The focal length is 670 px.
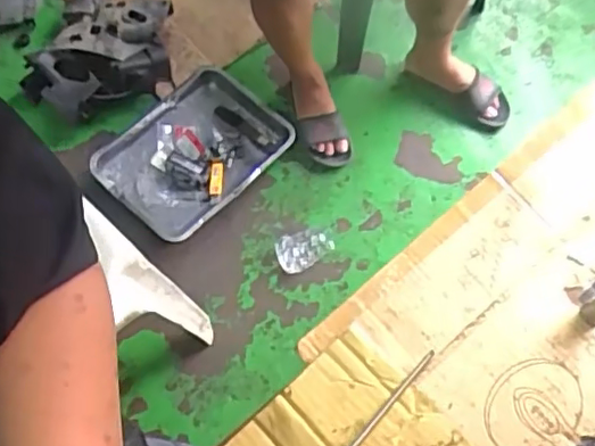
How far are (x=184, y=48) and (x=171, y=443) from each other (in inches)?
38.89

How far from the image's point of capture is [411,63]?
1636 mm

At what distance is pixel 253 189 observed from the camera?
155.7cm

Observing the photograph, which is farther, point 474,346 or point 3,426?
point 474,346

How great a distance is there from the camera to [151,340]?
55.18 inches

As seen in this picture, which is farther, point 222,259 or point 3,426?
point 222,259

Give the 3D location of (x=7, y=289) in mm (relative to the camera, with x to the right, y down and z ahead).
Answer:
(-126, 29, 288)

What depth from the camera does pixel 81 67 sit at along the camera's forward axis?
1589 mm

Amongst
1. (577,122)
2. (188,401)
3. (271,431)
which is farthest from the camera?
(188,401)

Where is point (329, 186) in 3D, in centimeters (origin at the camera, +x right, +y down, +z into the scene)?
(7.3, -8.6, 156.8)

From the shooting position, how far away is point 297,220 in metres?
1.536

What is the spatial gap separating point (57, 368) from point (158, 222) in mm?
1171

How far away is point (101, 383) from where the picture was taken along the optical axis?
1.112ft

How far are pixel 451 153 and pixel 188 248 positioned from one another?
2.143ft

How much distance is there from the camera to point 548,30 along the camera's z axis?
1793mm

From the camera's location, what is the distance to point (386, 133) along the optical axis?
5.270ft

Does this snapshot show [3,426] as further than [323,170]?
No

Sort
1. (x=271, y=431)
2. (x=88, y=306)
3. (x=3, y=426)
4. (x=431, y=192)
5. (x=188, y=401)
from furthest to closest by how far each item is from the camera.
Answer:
(x=431, y=192) > (x=188, y=401) > (x=271, y=431) > (x=88, y=306) > (x=3, y=426)

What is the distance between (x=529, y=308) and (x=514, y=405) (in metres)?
0.100

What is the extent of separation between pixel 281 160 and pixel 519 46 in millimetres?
706

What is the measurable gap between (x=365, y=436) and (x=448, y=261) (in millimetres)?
200

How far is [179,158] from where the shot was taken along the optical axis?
61.30 inches

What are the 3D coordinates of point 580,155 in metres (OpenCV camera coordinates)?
(0.322, -0.077, 0.779)
